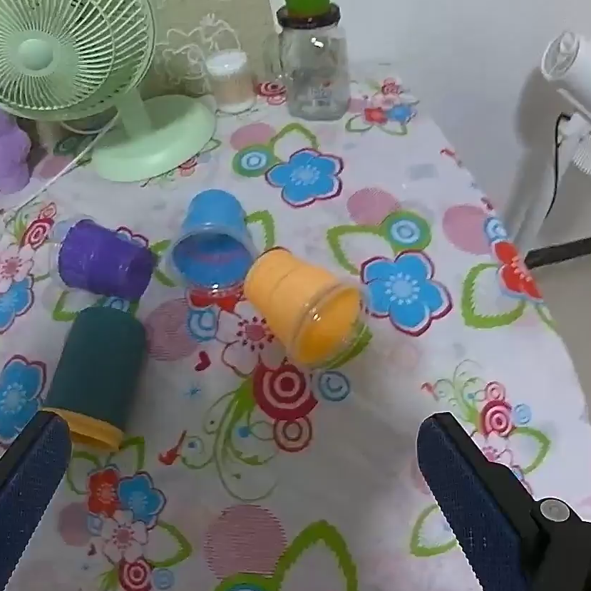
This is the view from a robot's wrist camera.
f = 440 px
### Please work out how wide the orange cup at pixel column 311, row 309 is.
60 mm

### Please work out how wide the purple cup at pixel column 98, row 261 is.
59 mm

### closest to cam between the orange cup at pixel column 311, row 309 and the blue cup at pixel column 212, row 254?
The orange cup

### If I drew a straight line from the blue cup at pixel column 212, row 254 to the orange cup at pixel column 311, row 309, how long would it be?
130 mm

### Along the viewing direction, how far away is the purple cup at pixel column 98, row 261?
378 mm

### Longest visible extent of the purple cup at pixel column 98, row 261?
91 mm

